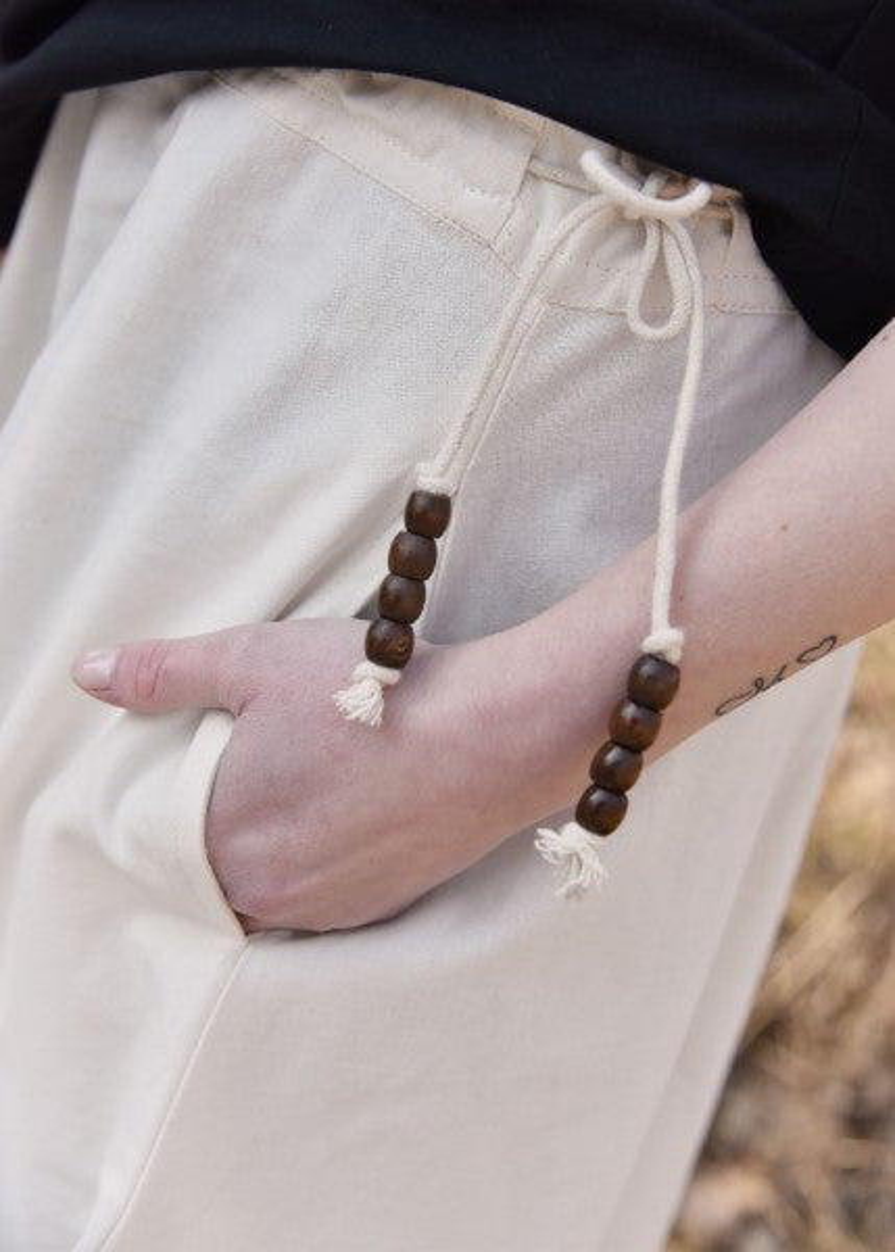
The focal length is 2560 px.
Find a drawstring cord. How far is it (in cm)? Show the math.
Position in the image: (485, 399)
Edges: (560, 887), (654, 174)
Span in the image = sqrt((654 - 560)**2 + (887 - 174)**2) = 719 px
Real span ~ 20.5 cm
Depth = focal length * real span / span in the image = 2560 * 20.5 / 719 = 73.0 cm
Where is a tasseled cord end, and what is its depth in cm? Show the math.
Position in the image: (574, 835)
Edges: (558, 894), (672, 627)
Span in the image = sqrt((672 - 558)**2 + (894 - 627)**2) = 290 px
Real span ~ 8.1 cm
Depth = focal length * real span / span in the image = 2560 * 8.1 / 290 = 71.5 cm
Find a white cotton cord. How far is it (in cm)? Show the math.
Position in the image: (685, 314)
Edges: (597, 883), (660, 176)
Span in the image = sqrt((660 - 597)**2 + (883 - 176)**2) = 710 px
Real span ~ 20.2 cm
Depth = focal length * real span / span in the image = 2560 * 20.2 / 710 = 72.8 cm
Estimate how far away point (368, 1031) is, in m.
0.755
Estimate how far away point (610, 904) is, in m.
0.790
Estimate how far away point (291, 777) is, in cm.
73.4
